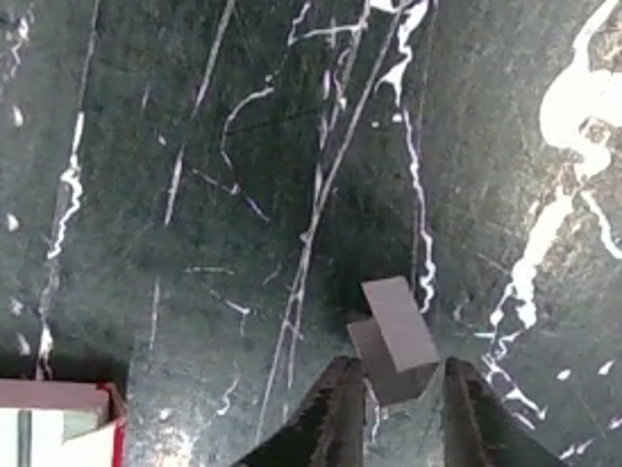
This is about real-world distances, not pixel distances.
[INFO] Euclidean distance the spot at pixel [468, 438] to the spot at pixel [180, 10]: 7 cm
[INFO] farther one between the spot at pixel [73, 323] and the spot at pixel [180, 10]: The spot at pixel [73, 323]
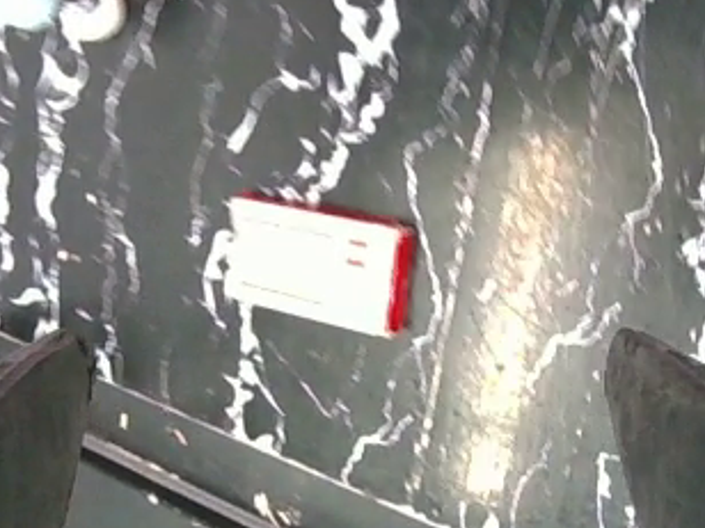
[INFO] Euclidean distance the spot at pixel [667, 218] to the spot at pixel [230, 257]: 17 cm
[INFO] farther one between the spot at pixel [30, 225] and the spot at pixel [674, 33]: The spot at pixel [30, 225]
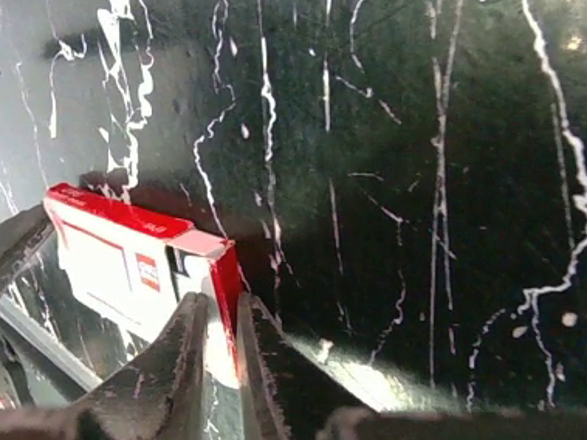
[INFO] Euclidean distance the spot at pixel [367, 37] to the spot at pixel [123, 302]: 12 cm
